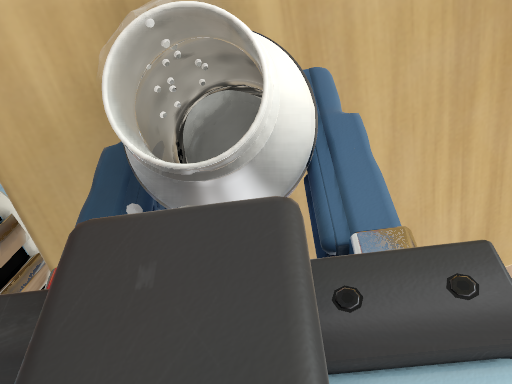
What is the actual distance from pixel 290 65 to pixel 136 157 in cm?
4.1

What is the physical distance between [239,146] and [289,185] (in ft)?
0.109

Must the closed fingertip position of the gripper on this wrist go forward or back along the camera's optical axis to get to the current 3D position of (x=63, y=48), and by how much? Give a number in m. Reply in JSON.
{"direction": "forward", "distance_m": 0.105}

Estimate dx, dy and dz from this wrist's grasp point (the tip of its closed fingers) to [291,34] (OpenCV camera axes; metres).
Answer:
(0.031, -0.078, 0.138)

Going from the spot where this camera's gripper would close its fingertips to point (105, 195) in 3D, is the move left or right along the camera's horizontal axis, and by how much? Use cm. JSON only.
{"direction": "left", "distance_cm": 3.1}

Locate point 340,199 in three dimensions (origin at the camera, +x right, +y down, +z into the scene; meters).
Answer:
(0.019, 0.002, 0.099)

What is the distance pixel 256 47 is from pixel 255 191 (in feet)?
0.107

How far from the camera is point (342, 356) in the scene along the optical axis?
62mm

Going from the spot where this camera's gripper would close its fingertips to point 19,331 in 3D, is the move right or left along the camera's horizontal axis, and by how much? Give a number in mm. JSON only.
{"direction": "left", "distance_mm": 33}

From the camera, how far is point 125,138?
7.0cm

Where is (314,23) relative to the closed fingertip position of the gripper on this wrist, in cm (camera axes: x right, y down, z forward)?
(4.6, -8.6, 13.8)

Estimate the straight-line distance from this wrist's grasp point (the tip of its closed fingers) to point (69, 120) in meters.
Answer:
0.169

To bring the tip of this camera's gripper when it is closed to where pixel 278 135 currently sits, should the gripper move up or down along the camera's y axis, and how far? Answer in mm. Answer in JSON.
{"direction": "down", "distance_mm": 17}

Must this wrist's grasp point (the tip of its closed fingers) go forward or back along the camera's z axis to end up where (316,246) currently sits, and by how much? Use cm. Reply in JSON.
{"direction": "back", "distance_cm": 3.6}

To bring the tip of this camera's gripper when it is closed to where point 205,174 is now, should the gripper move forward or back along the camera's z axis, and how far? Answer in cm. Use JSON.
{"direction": "back", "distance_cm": 8.1}

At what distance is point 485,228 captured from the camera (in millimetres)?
429

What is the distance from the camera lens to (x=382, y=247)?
0.085 meters

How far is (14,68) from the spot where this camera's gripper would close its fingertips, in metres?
0.176

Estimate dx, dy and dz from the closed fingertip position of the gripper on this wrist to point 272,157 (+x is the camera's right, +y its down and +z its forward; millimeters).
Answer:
(10, 21, -69)

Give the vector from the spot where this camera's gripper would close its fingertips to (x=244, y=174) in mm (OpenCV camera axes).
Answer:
(5, 24, -71)
